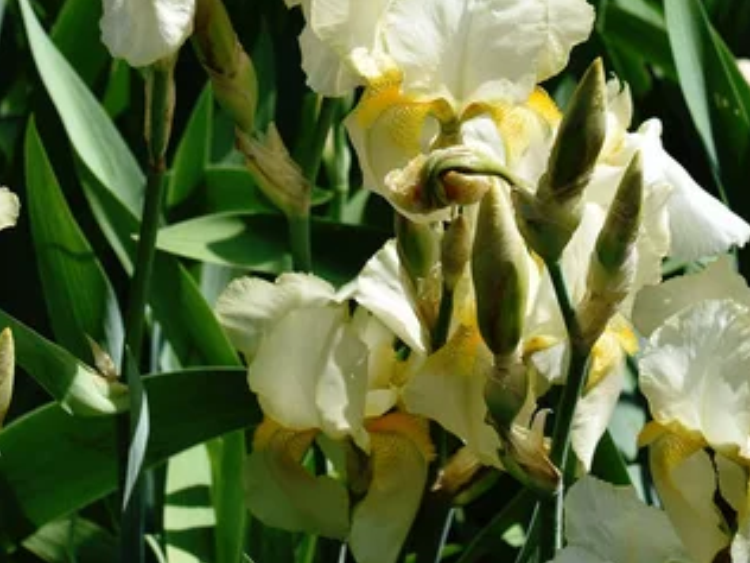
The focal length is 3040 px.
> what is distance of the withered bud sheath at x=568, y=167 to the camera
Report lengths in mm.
823 millimetres.
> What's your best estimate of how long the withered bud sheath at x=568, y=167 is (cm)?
5.5 centimetres.
